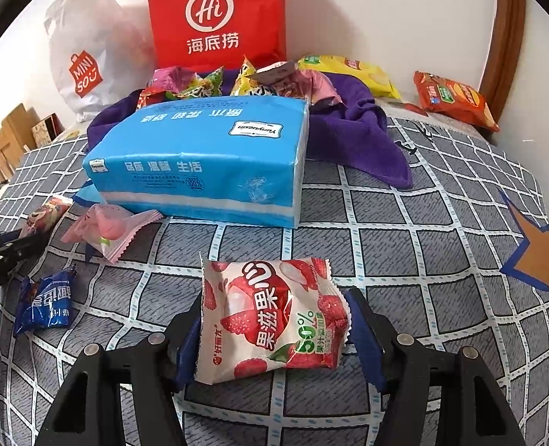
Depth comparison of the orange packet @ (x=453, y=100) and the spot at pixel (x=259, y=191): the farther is the orange packet @ (x=453, y=100).
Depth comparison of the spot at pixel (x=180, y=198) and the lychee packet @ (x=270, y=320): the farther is the spot at pixel (x=180, y=198).
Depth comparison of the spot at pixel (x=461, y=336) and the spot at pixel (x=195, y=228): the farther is the spot at pixel (x=195, y=228).
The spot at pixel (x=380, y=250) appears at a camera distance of 134 mm.
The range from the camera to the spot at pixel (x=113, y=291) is 119 mm.
